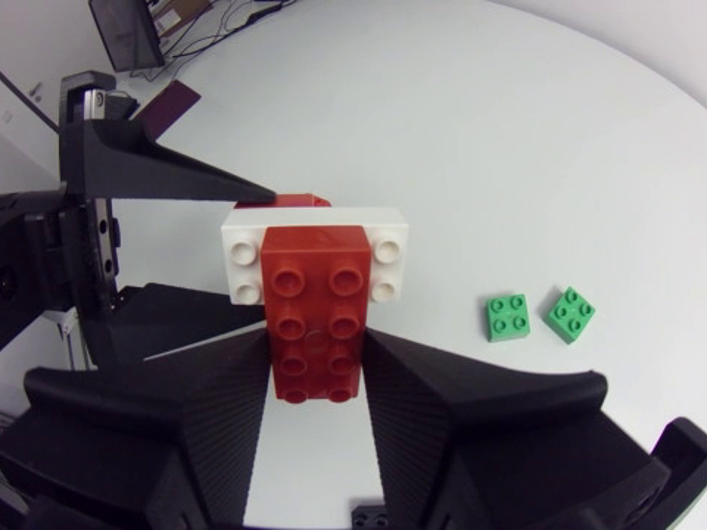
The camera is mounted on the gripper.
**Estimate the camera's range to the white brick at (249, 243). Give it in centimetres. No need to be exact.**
11 cm from the camera.

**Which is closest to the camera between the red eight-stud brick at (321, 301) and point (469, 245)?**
the red eight-stud brick at (321, 301)

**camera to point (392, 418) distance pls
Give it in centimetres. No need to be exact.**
Somewhere near 7 cm.

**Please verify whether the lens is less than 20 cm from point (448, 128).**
No.

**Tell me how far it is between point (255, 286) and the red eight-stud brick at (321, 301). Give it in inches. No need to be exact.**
The distance is about 1 in.

